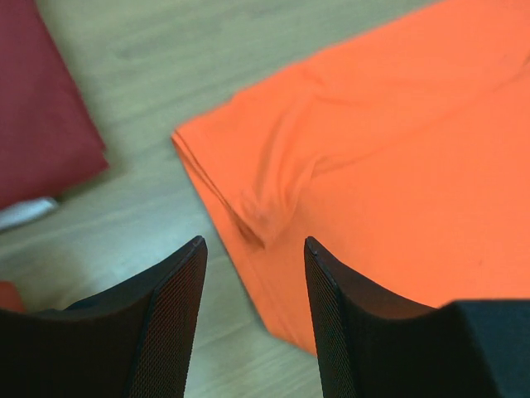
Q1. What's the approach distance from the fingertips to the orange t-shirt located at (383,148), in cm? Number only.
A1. 13.0

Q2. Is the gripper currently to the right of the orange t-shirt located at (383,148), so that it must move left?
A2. no

